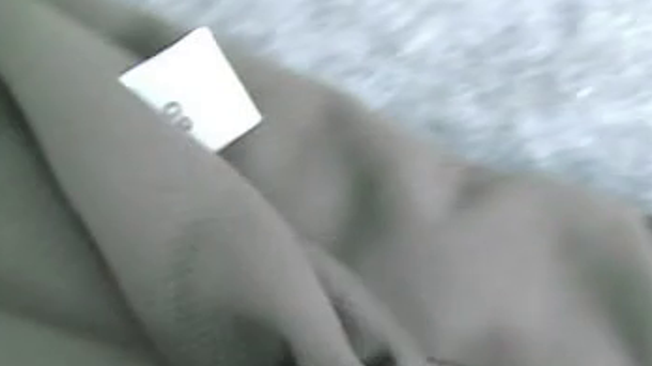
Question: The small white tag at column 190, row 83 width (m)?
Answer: I'd estimate 0.013 m.

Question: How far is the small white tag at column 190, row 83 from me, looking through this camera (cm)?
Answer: It's 13.9 cm away.

